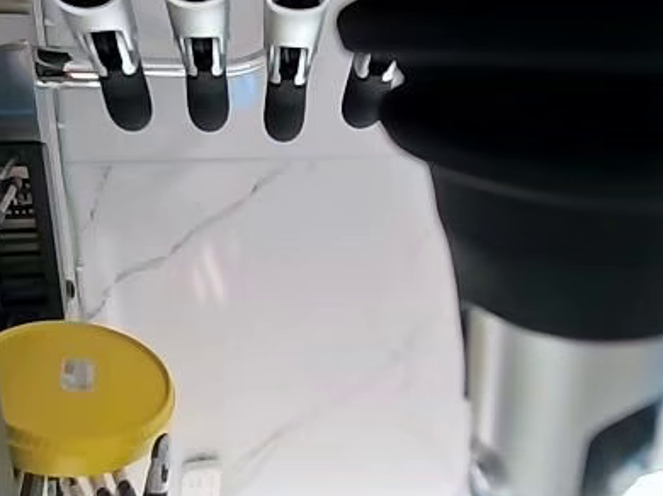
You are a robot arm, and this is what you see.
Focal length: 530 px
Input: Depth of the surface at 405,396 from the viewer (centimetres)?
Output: 107.8cm
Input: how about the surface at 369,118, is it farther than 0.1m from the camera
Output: yep
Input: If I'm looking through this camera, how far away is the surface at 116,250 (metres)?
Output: 0.757m
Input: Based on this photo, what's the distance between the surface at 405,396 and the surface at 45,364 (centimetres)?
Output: 75.7cm
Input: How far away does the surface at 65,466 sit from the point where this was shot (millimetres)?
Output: 394mm
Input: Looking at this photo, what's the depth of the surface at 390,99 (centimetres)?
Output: 6.5cm
